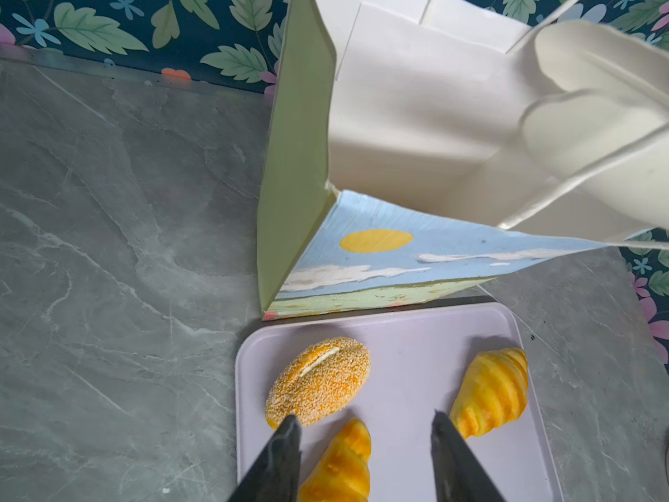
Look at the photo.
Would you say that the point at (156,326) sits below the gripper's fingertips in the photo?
no

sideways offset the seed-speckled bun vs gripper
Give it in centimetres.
left by 3.6 cm

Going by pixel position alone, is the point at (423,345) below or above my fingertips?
above

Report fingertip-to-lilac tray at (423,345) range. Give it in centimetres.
30.8 cm

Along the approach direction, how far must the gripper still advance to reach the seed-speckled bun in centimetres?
14.7 cm

